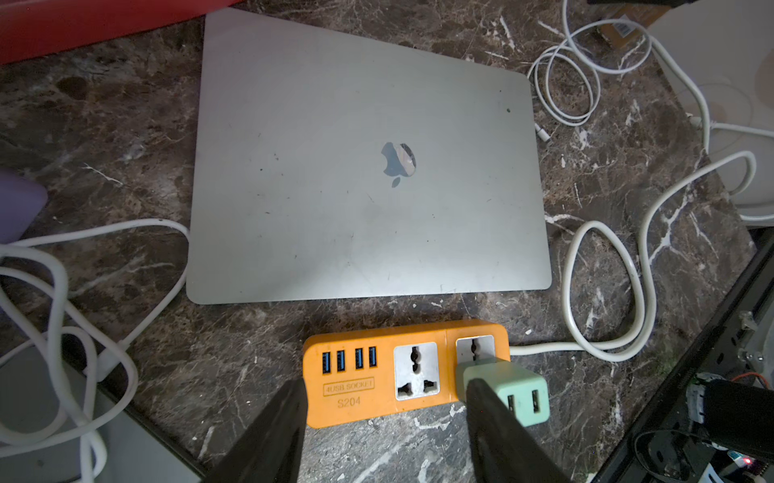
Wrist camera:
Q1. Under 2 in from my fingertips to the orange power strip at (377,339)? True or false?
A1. False

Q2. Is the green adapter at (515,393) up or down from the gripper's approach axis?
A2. Down

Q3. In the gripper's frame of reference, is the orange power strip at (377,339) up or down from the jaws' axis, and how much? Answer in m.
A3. 0.055 m down

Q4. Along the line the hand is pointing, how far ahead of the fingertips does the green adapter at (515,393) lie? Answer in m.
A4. 0.043 m

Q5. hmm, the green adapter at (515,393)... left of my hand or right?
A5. Right

